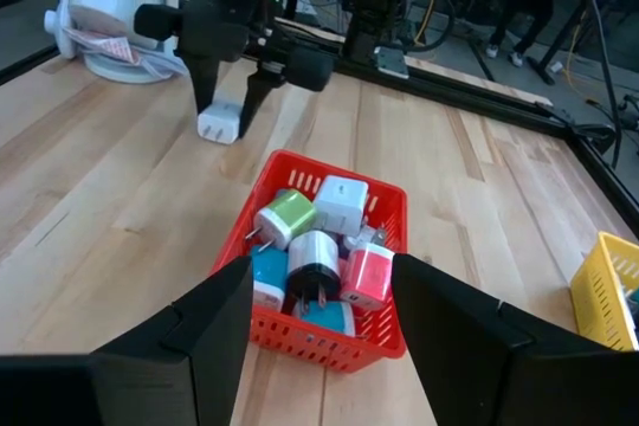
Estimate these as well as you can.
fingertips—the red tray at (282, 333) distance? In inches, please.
5.0 inches
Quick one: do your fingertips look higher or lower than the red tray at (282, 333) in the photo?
higher
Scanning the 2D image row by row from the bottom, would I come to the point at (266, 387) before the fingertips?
yes
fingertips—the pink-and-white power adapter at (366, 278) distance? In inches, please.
5.3 inches
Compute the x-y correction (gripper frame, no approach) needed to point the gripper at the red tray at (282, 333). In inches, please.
left 0.7 inches / down 3.5 inches
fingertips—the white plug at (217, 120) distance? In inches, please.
12.2 inches
